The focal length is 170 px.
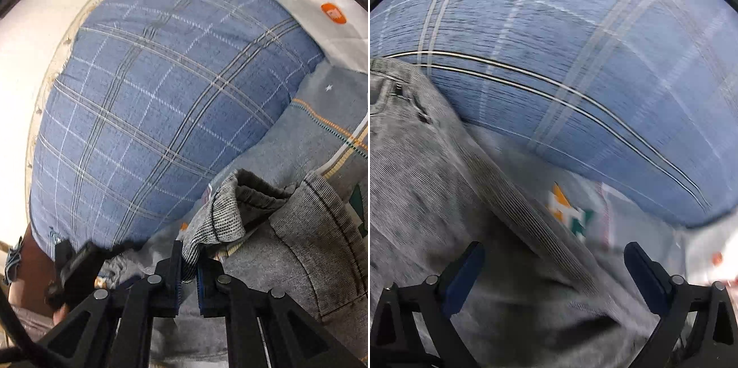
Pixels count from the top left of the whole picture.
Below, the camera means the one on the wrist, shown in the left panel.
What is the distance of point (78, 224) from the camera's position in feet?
1.40

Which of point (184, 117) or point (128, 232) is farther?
point (128, 232)

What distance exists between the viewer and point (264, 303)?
0.193 feet

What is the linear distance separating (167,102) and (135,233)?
12.27 inches

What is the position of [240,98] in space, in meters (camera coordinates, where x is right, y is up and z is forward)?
(0.094, 0.148, 0.262)

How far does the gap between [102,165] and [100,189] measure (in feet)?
0.21

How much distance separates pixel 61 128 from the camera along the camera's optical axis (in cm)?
26.3

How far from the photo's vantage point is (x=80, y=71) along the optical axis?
223 mm

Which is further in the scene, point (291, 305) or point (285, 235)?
point (285, 235)

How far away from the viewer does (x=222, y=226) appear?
9.1cm

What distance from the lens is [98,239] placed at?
44.4 centimetres

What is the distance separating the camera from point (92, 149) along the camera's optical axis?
297 millimetres

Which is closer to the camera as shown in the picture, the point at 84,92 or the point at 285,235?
the point at 285,235

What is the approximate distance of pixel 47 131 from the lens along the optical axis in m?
0.26

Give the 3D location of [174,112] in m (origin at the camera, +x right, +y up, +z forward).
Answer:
(-0.015, 0.119, 0.274)

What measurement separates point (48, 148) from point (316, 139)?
0.46 metres

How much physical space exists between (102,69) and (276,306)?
351 millimetres
